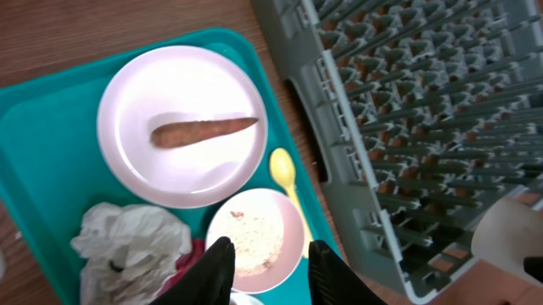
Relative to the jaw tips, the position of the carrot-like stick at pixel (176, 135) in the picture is higher.
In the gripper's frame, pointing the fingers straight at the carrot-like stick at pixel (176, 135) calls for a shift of 10.4 cm to the left and 4.1 cm down.
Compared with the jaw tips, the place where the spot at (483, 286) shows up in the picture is lower.
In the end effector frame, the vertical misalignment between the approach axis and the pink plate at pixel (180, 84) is 0.2 cm up.
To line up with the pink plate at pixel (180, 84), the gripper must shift left.
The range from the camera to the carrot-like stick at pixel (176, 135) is 29.9 cm.
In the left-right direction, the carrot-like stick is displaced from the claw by 10.4 cm to the left.
